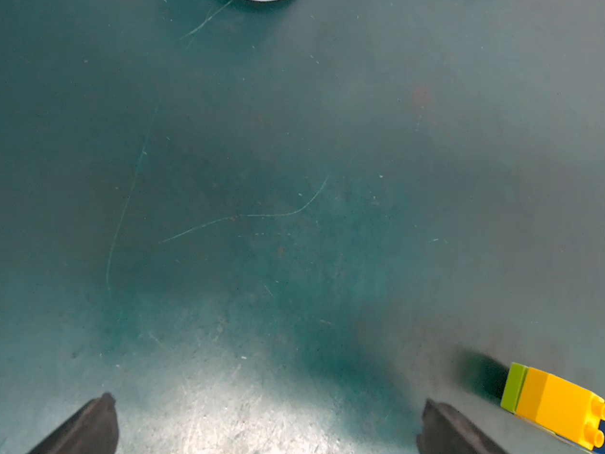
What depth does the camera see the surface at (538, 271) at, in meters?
0.285 m
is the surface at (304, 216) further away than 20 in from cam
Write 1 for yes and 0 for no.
0
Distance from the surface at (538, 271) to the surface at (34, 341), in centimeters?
34.9 cm
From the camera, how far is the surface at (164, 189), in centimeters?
16.4 cm
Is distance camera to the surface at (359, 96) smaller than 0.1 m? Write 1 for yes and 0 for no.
0
